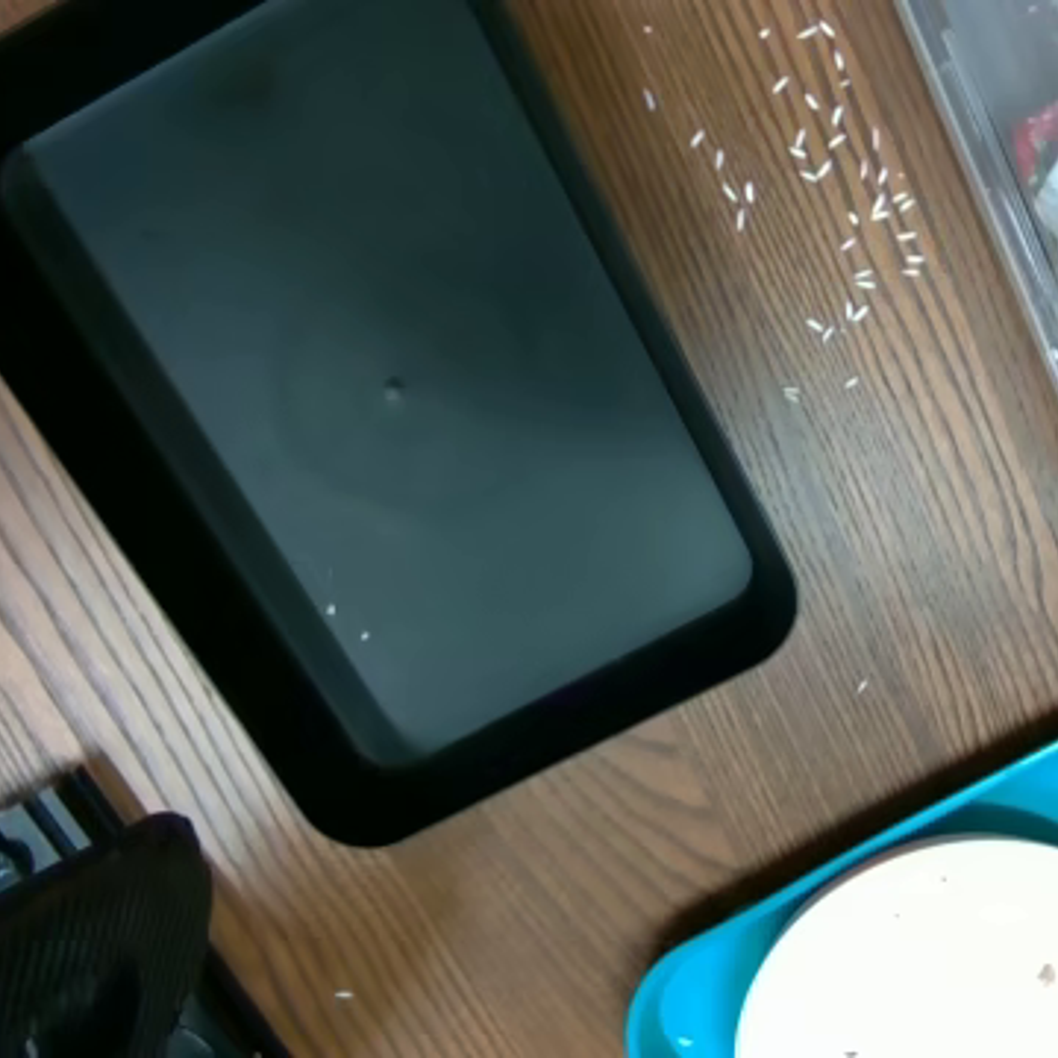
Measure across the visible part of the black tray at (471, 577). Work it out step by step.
True span ≈ 19.0 cm
Edge pixels: (88, 497), (611, 229)
Span in pixels = √((611 - 88)² + (497 - 229)²) = 588 px
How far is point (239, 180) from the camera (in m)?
0.311
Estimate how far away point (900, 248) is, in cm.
32.7
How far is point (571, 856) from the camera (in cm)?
37.7
